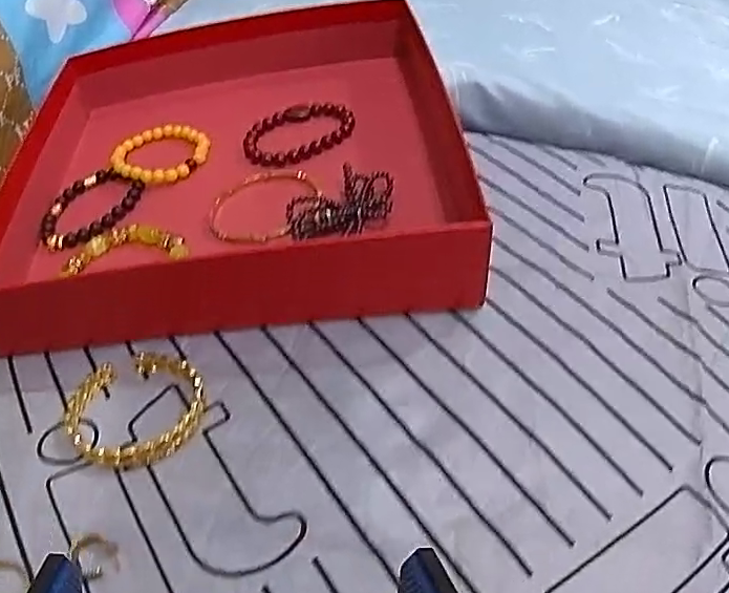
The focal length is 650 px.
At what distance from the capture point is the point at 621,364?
263 millimetres

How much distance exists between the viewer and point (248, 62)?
1.435 feet

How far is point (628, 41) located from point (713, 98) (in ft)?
0.351

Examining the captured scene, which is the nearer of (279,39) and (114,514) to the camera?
(114,514)

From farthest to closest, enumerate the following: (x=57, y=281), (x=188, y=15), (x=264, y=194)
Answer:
(x=188, y=15) → (x=264, y=194) → (x=57, y=281)

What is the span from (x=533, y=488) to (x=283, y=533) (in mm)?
89

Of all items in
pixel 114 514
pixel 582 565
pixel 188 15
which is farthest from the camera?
pixel 188 15

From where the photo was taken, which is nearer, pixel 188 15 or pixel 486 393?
pixel 486 393

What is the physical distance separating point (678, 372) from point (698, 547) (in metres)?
0.084

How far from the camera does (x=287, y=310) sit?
11.03 inches

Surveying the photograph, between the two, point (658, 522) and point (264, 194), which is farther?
point (264, 194)

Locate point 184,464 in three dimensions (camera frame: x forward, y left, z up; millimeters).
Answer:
(232, 67, -63)

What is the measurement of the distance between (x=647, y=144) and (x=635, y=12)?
27.3cm

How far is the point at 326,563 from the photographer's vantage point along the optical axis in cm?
19.9

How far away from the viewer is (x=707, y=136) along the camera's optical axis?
14.66 inches

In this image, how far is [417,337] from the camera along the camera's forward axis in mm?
279

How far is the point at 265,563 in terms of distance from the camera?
7.84 inches

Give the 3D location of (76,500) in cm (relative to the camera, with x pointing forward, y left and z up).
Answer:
(21.9, 10.8, -7.6)

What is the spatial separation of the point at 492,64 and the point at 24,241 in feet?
1.073

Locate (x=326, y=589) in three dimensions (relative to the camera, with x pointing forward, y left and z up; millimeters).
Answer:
(192, 10, -92)

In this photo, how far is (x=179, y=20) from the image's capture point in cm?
56.6

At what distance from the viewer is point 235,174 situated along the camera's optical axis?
368 mm
